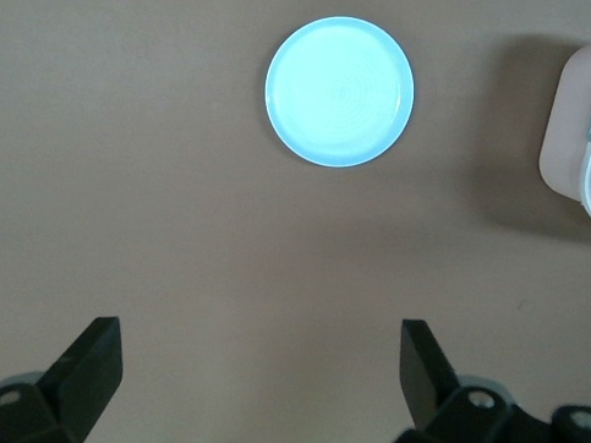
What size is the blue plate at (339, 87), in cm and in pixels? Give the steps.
Physical size ≈ 18.6 cm
Edges: (340, 17), (340, 167)
Size in the image = 167 - 17 = 150 px
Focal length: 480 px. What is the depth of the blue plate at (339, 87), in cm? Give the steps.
Depth = focal length * physical size / size in the image = 480 * 18.6 / 150 = 59.5 cm
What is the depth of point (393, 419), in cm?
67.4
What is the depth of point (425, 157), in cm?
62.4
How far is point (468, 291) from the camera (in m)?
0.650
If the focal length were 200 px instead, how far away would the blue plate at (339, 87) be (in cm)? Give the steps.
Depth = focal length * physical size / size in the image = 200 * 18.6 / 150 = 24.8 cm
